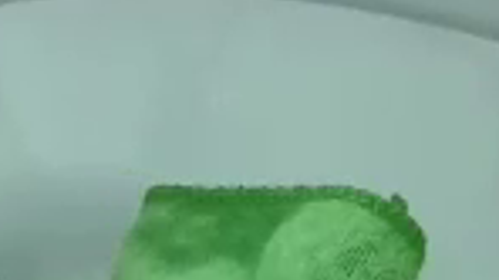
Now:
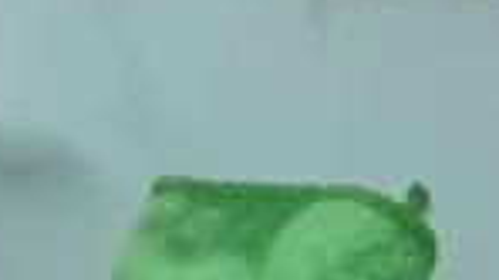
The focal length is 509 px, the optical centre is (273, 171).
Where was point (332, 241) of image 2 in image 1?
moved
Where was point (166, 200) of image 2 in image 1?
moved
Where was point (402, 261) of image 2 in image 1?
moved
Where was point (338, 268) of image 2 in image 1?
moved
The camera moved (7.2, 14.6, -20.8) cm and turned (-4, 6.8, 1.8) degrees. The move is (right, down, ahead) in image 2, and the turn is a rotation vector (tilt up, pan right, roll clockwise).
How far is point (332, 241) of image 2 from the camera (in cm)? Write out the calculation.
Same point in image 1: it moved, so can't triangulate
Depth: about 11.5 cm
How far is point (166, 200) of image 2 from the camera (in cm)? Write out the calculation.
Same point in image 1: it moved, so can't triangulate
Depth: about 13.4 cm
